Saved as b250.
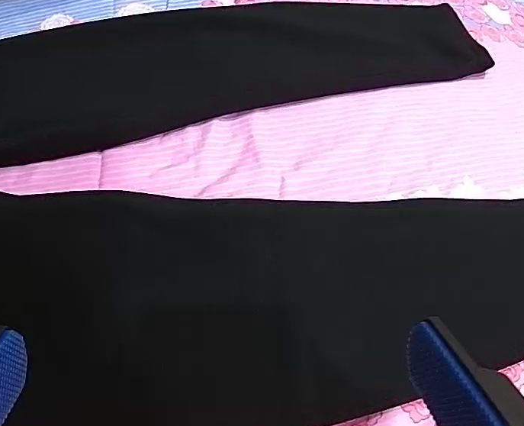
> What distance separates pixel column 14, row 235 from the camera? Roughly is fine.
12 inches
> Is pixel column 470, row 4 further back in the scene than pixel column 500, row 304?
yes
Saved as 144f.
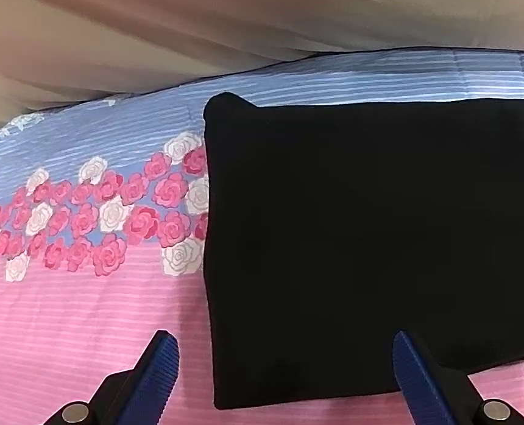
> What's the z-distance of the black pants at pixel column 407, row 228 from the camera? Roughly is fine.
8 inches
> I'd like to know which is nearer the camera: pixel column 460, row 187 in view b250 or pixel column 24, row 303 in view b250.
pixel column 24, row 303 in view b250
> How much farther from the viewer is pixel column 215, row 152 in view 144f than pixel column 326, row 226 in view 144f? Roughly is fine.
2 inches
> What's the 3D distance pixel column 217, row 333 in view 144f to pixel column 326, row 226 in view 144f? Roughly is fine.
4 inches
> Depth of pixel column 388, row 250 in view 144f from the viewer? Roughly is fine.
8 inches
